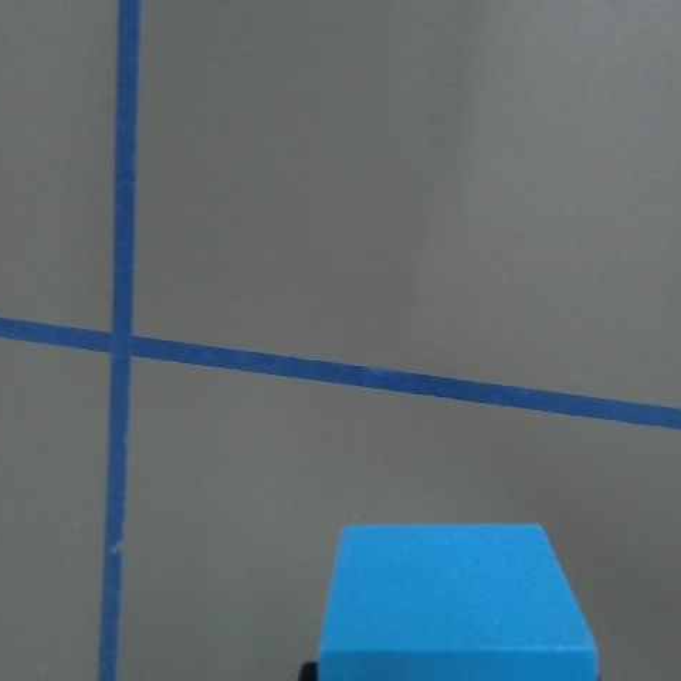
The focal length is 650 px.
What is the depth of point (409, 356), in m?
0.31
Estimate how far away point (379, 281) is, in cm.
30.3
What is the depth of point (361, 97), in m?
0.29
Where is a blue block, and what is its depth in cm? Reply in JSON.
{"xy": [432, 602], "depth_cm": 13.0}
